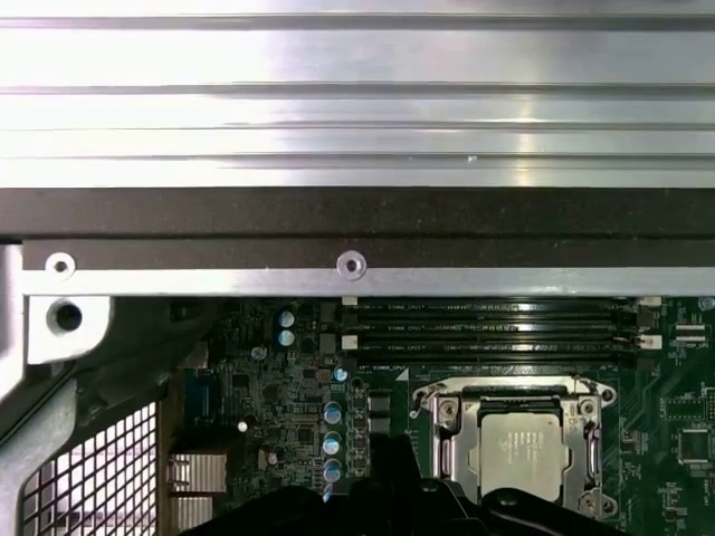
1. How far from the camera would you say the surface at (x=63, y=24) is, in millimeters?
~244 millimeters
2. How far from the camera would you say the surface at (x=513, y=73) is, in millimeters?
~251 millimeters
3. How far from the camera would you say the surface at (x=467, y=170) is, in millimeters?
~253 millimeters
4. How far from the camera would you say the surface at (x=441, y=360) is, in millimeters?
~221 millimeters
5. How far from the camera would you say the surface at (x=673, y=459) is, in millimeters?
~221 millimeters
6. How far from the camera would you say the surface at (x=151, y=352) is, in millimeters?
~130 millimeters
